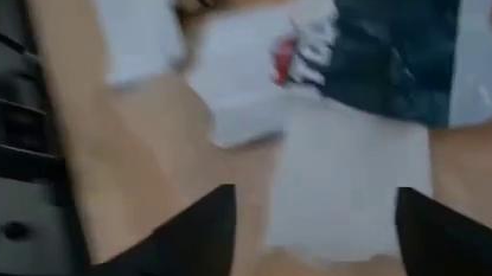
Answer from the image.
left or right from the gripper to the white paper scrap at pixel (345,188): right
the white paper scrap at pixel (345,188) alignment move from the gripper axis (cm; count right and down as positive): [2.0, 2.5]
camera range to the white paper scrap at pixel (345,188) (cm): 16.9
